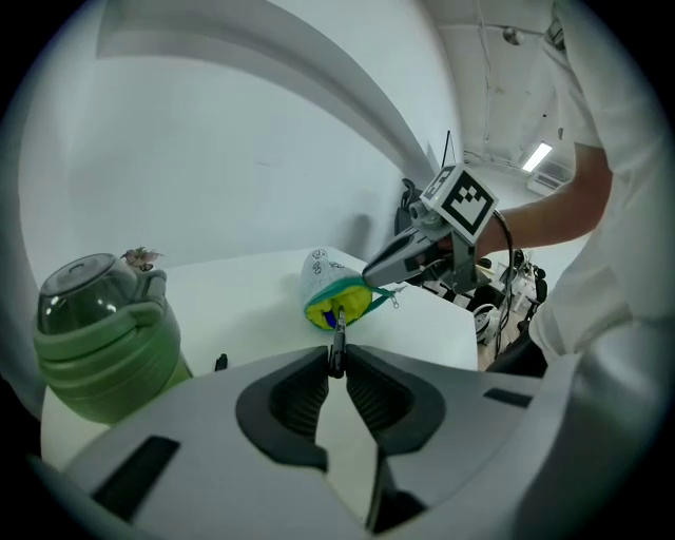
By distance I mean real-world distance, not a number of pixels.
The distance separating point 344,164 and point 442,219 is roughly 66.7 cm.
The distance separating point 302,141 and point 273,126 is roughly 12.1 cm.
The distance separating point 386,194 and point 240,355 is roughly 115.3 cm.
Along the optical axis, point 302,141 lies beyond point 240,355 by 31.4 cm.
The distance from the camera to point 344,164 exceeds that to point 273,126 by 27.5 cm.
Point 386,194 has a depth from the camera of 102.1 cm.
The camera sees point 335,392 at a depth of 15.6 cm.
The z-distance from the camera to point 442,219 is 16.1 cm.
